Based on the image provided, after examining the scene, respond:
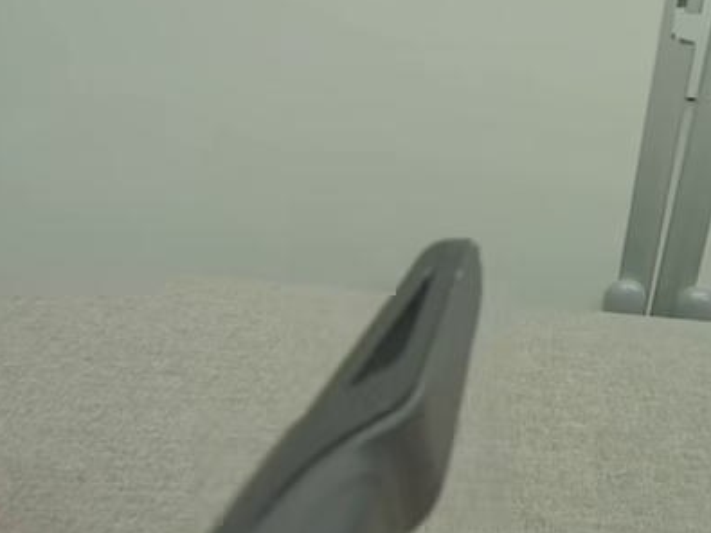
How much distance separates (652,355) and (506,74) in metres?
0.363

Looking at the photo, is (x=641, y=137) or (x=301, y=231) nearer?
(x=641, y=137)

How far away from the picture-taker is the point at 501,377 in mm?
414

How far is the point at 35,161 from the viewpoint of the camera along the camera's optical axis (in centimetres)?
84.1

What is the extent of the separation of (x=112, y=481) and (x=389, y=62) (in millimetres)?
474

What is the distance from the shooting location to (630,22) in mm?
691

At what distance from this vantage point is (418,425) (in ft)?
0.273

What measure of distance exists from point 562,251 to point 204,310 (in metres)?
0.403

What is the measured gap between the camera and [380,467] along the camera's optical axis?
0.080 m

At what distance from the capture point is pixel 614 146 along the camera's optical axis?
0.739m

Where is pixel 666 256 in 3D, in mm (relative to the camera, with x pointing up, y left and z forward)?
(9, -281, 776)

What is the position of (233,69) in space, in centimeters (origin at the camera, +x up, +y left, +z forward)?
(16.3, 9.6, 77.4)

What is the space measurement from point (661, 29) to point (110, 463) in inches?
21.05

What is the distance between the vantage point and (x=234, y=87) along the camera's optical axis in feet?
2.560

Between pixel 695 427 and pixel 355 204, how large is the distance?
1.565 feet

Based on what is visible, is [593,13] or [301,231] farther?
[301,231]

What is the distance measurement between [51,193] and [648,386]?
1.979ft

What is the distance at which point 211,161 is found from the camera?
81.3cm

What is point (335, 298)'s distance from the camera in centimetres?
50.7

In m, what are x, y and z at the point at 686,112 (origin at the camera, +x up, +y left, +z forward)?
(0.134, -0.279, 0.715)
